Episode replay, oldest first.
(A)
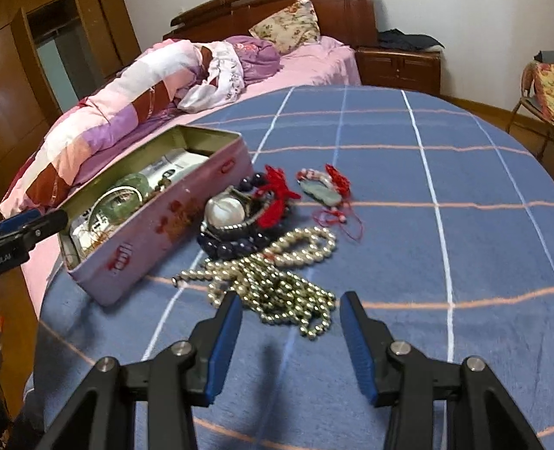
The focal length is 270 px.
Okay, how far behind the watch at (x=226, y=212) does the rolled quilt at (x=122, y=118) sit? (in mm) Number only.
600
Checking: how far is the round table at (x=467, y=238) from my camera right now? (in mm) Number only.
154
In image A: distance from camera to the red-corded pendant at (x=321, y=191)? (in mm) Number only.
221
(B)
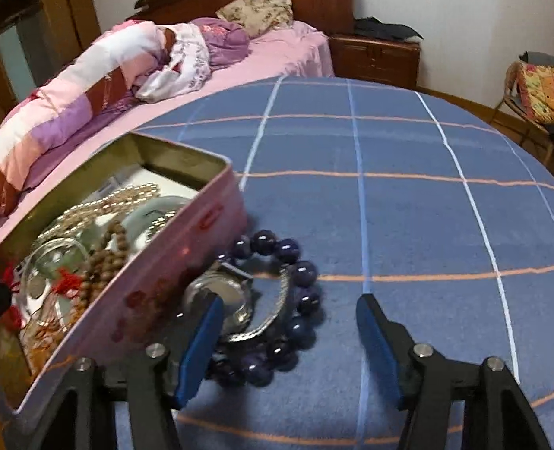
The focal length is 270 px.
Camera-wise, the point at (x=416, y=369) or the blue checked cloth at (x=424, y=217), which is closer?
point at (x=416, y=369)
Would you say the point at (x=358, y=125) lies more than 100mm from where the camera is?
yes
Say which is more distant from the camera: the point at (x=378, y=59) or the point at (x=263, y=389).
point at (x=378, y=59)
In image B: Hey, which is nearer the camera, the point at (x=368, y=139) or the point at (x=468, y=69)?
point at (x=368, y=139)
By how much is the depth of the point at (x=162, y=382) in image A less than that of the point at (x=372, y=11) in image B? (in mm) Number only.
1200
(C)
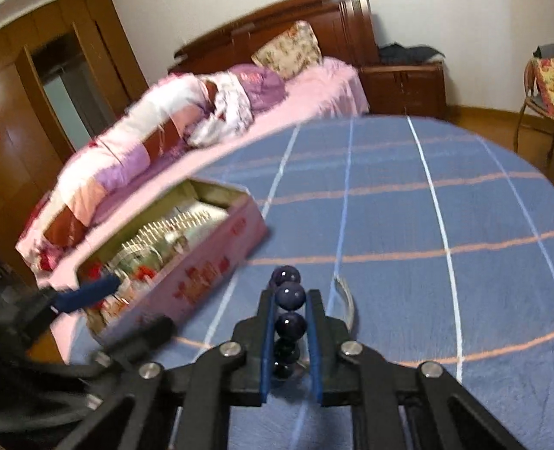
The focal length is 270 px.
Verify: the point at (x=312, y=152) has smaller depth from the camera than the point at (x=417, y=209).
no
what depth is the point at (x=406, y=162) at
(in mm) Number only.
273
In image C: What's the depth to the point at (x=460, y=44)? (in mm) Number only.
1147
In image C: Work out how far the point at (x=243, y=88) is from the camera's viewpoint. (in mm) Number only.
1110
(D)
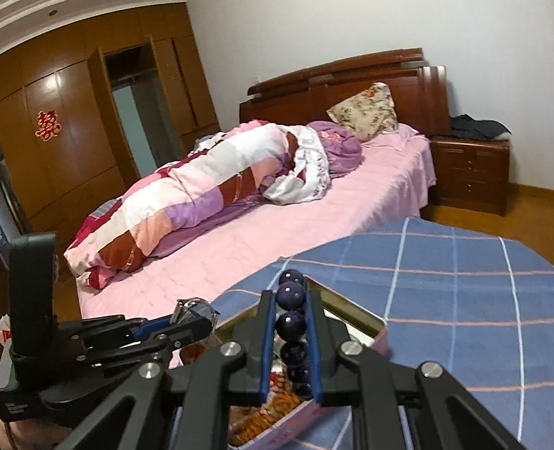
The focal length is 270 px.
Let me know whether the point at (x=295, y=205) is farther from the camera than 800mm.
yes
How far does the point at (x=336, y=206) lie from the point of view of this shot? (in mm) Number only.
947
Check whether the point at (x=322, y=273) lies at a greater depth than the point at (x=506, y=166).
no
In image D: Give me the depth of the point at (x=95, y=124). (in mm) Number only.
2116
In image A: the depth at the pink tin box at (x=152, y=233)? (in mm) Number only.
197
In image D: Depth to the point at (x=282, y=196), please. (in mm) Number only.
1053
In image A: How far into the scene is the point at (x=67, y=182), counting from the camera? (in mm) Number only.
742
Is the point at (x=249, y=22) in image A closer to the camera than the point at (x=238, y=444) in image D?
no
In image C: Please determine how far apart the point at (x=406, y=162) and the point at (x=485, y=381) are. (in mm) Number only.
242
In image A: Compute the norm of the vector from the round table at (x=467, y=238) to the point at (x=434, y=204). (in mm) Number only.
42
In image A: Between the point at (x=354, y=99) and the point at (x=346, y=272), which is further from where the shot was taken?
point at (x=354, y=99)
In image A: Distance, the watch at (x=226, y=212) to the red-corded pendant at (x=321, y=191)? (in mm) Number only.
80
